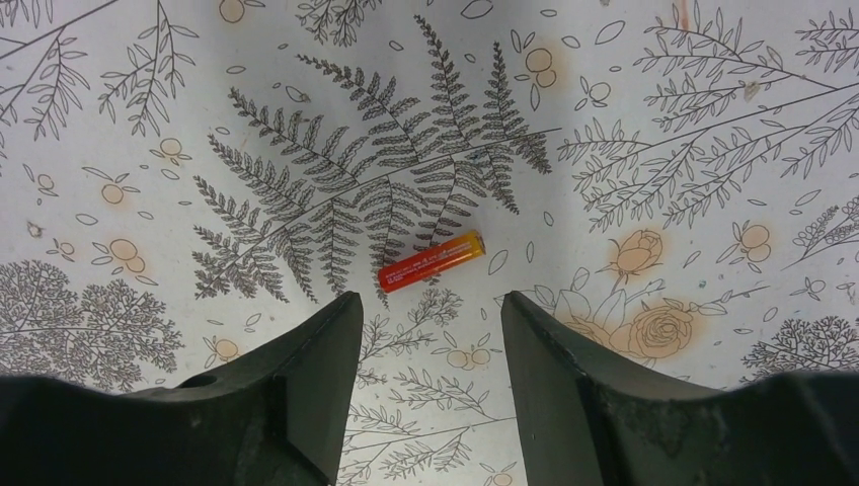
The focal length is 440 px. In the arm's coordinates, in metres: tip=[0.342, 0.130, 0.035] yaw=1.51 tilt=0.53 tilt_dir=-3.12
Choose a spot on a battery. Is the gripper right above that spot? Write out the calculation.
Battery: at (463, 248)
Going straight down, the gripper lands at: (434, 275)
Offset right in the picture ≈ 0.011 m
Offset up in the picture ≈ 0.011 m
Picture right, in the arm's axes = (cos(yaw), sin(yaw)) = (cos(1.51), sin(1.51)) = (0.061, 0.998)
Picture up, in the arm's axes = (-sin(yaw), cos(yaw)) = (-0.998, 0.061)
Move = offset right × picture right + offset up × picture up = 0.011 × (0.061, 0.998) + 0.011 × (-0.998, 0.061) = (-0.010, 0.012) m
Goal = tip + move = (0.342, 0.130) + (-0.010, 0.012) = (0.332, 0.142) m
Length of the move = √((-0.010)² + 0.012²) = 0.016 m
Lined up (within 0.02 m)? 0.016 < 0.02, so yes
